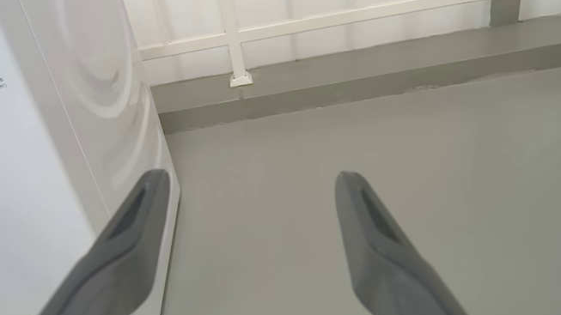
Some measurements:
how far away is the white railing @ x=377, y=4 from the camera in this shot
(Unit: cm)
130.4 centimetres
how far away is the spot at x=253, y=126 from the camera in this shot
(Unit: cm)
126.6 centimetres
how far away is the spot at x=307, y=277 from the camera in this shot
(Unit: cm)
74.5 centimetres
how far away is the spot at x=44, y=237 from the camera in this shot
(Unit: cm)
48.3 centimetres
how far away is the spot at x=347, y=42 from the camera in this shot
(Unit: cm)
149.0 centimetres
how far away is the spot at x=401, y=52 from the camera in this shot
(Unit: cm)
141.9 centimetres
